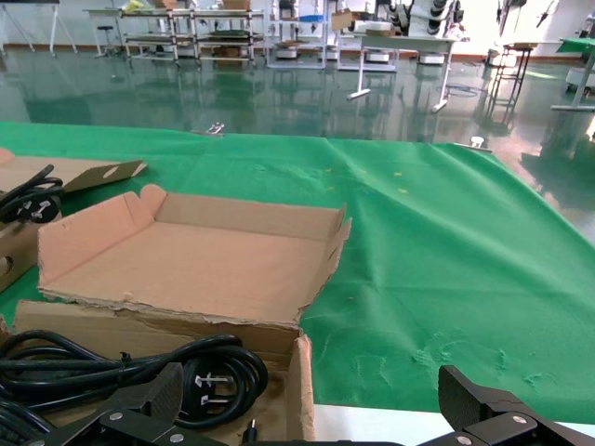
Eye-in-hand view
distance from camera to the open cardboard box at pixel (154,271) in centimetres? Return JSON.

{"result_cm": 34.5}

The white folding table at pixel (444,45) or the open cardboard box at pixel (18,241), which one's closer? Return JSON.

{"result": "open cardboard box"}

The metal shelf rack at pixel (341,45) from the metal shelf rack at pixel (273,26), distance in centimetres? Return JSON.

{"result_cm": 90.5}

